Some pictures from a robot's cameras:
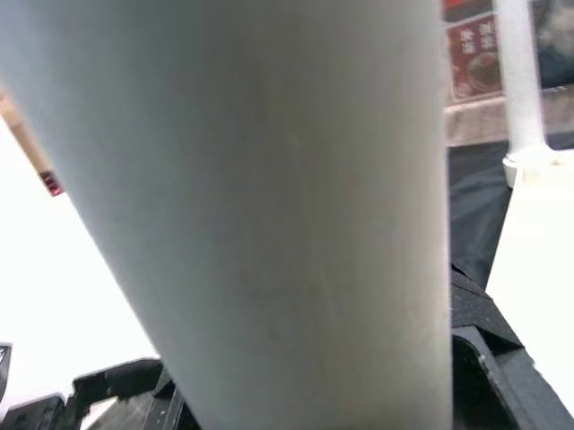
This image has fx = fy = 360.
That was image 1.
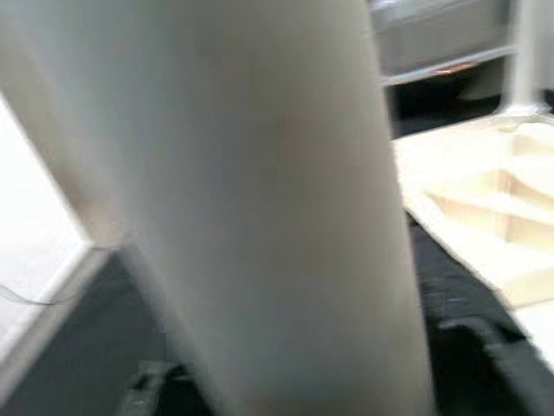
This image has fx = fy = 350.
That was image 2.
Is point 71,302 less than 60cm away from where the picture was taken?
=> Yes.
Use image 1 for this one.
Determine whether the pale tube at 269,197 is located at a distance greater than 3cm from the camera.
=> Yes.
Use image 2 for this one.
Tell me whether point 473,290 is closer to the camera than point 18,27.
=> No.
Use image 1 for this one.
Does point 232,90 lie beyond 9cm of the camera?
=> No.
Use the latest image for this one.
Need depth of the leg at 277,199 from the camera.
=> 4.8cm.
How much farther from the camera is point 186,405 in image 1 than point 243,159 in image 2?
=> 2.2cm.
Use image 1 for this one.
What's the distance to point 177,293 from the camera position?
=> 5.2cm.
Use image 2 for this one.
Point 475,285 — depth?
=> 6.4cm.
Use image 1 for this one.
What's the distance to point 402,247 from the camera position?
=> 5.2cm.
